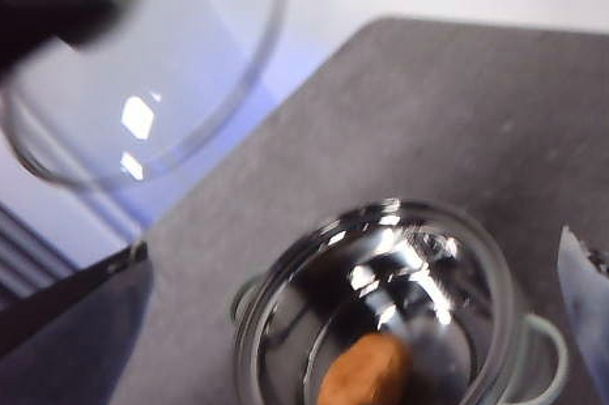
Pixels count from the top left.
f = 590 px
Input: From the tips of the fingers, how far forward along the approach axis is the open steamer at (x=447, y=353)? Tell me briefly.
Output: 309mm from the fingertips.
Input: How far must the end effector travel sideways and vertically to aim directly at the open steamer at (x=447, y=353)? Answer in a sentence.
Output: That's 79mm to the right and 293mm down.
Input: What's the fingertip-to-target distance if the target is the potato at (x=363, y=379)? Tell me briefly.
Output: roughly 363mm
